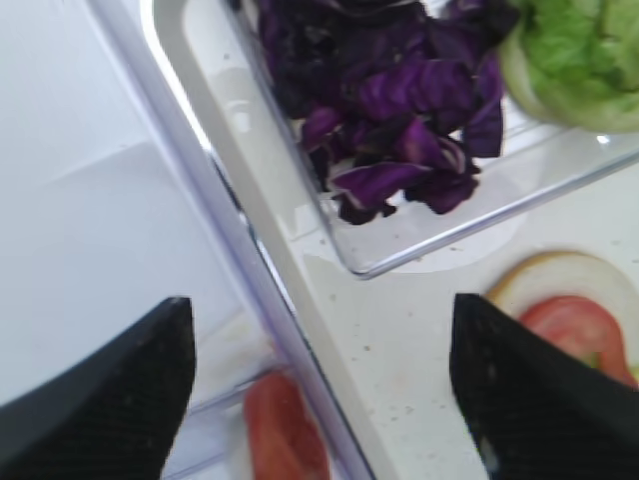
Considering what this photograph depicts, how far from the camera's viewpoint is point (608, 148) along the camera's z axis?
0.780 feet

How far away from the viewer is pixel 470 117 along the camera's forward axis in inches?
8.22

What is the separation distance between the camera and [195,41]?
207 mm

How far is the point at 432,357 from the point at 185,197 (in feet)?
0.49

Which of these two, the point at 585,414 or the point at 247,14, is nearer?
the point at 585,414

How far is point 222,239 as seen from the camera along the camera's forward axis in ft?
0.76

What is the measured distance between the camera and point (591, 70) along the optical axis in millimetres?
204

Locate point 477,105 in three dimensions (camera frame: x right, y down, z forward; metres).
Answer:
(0.066, -0.047, 0.207)

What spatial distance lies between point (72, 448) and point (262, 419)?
14.7 centimetres

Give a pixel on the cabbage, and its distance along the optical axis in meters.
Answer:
(399, 101), 0.195 meters

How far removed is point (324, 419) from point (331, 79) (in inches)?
6.71

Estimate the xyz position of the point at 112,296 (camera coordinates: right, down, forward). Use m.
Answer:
(-0.098, 0.038, 0.232)

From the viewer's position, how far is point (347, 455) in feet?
0.87

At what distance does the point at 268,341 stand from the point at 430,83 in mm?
145

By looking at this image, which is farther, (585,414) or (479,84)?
(479,84)

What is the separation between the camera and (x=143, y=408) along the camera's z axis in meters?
0.09

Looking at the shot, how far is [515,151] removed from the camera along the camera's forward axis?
23.3 cm

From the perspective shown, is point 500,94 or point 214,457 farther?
point 214,457
